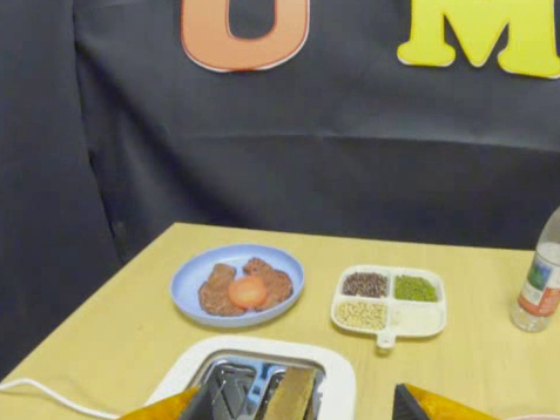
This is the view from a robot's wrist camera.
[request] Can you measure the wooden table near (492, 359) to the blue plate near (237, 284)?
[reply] 37.3 cm
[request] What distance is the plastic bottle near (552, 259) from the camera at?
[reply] 37.2 cm
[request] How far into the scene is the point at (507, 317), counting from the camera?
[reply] 45.7 cm
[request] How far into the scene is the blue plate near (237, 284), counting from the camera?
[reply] 54.2 cm
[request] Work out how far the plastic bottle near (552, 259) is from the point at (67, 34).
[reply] 104.8 cm
